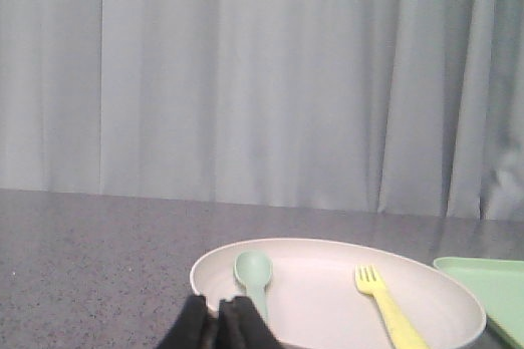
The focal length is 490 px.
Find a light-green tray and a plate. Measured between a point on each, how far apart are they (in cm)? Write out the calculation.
Light-green tray: pixel (509, 288), depth ≈ 49.0 cm
Plate: pixel (328, 325), depth ≈ 38.8 cm
Gap across the image ≈ 19.9 cm
Depth gap = 49.0 − 38.8 = 10.2 cm
Straight-line distance = √(gap across the image² + depth gap²) = √(19.9² + 10.2²) = 22.4 cm
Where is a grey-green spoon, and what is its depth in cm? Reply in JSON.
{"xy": [252, 265], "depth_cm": 45.6}
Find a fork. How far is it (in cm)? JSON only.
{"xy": [407, 341], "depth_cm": 34.5}
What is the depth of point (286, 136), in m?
0.764
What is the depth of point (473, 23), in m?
0.716
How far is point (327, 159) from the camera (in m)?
0.771
